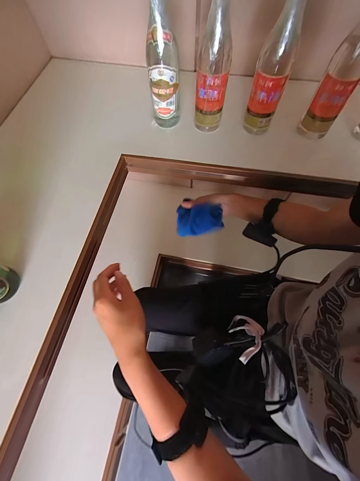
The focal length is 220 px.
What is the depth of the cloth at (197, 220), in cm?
56.6
